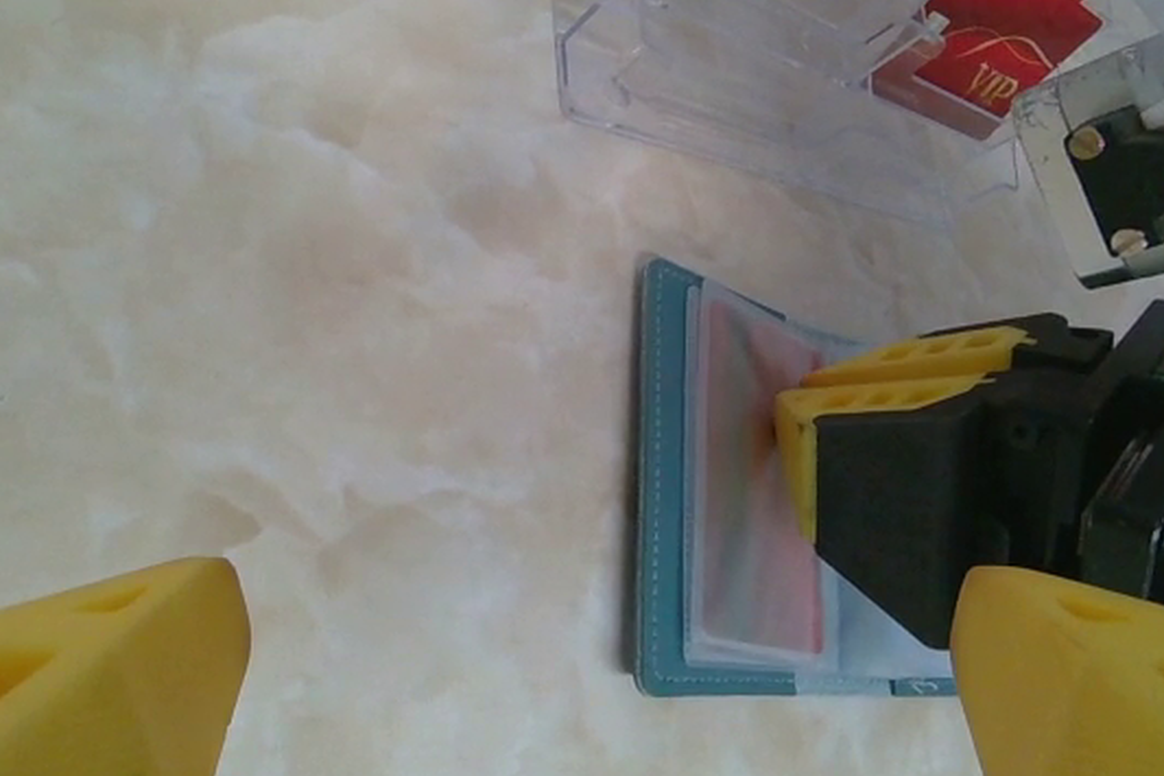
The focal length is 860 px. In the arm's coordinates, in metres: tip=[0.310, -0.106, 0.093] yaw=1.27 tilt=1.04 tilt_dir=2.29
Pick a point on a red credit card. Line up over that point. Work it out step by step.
Red credit card: at (750, 495)
Spot straight below the gripper: (296, 610)
Gap right in the picture ≈ 0.112 m
Gap up in the picture ≈ 0.030 m
Picture right, in the arm's axes = (cos(yaw), sin(yaw)) = (cos(1.27), sin(1.27)) = (0.296, 0.955)
Picture up, in the arm's axes = (-sin(yaw), cos(yaw)) = (-0.955, 0.296)
Move = gap right * picture right + gap up * picture up = 0.112 * (0.296, 0.955) + 0.030 * (-0.955, 0.296) = (0.005, 0.116) m
New position = tip + move = (0.310, -0.106) + (0.005, 0.116) = (0.315, 0.010) m
Distance to move = sqrt(0.005^2 + 0.116^2) = 0.116 m
Lined up before moving (within 0.02 m)? 0.116 >= 0.02, so no
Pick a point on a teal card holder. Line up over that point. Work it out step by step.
Teal card holder: at (656, 508)
Spot straight below the gripper: (296, 610)
Gap right in the picture ≈ 0.080 m
Gap up in the picture ≈ 0.024 m
Picture right, in the arm's axes = (cos(yaw), sin(yaw)) = (cos(1.27), sin(1.27)) = (0.296, 0.955)
Picture up, in the arm's axes = (-sin(yaw), cos(yaw)) = (-0.955, 0.296)
Move = gap right * picture right + gap up * picture up = 0.080 * (0.296, 0.955) + 0.024 * (-0.955, 0.296) = (0.001, 0.084) m
New position = tip + move = (0.310, -0.106) + (0.001, 0.084) = (0.311, -0.022) m
Distance to move = sqrt(0.001^2 + 0.084^2) = 0.084 m
Lined up before moving (within 0.02 m)? 0.084 >= 0.02, so no
